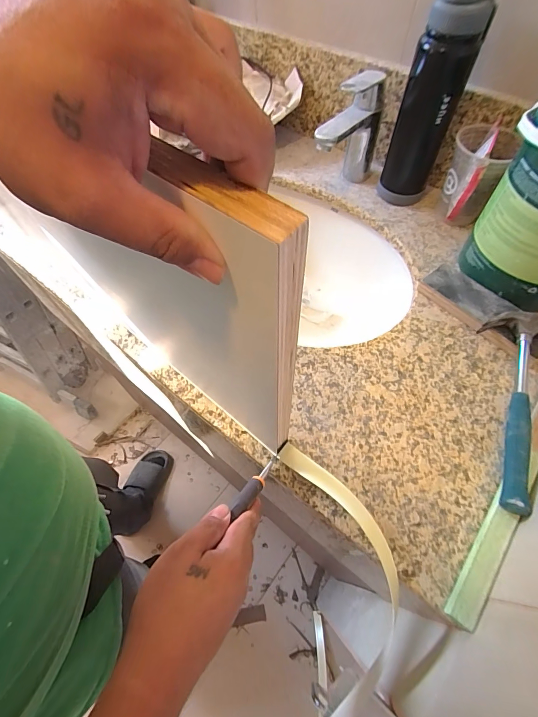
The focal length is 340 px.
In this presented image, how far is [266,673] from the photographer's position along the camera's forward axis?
3.098ft

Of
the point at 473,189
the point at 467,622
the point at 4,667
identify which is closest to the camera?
the point at 4,667

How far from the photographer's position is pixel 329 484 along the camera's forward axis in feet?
1.147

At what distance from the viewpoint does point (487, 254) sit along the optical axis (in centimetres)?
45.7

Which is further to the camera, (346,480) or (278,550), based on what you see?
(278,550)

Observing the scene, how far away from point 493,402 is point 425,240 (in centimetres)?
28.4

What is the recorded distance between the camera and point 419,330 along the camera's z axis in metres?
0.465

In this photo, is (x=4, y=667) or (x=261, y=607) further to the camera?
(x=261, y=607)

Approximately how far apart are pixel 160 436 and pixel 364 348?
103.7 cm

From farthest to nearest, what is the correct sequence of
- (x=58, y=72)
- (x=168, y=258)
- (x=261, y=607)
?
1. (x=261, y=607)
2. (x=168, y=258)
3. (x=58, y=72)

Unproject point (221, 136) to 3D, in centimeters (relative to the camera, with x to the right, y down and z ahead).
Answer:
(-1.7, -7.8, 11.8)

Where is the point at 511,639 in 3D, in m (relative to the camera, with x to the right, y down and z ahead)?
(0.178, 0.207, 0.249)

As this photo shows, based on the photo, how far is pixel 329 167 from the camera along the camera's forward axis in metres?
0.661

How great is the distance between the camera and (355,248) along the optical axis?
672 mm

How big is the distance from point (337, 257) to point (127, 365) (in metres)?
0.470

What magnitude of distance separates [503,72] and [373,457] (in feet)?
1.832

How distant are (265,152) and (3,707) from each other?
1.113 ft

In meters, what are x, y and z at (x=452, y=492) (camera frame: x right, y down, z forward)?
(0.196, 0.143, 0.359)

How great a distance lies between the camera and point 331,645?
3.145ft

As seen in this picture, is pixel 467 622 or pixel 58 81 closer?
pixel 58 81

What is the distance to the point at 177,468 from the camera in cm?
123.0

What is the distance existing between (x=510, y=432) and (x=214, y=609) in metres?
0.334

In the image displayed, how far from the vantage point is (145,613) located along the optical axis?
0.226 metres
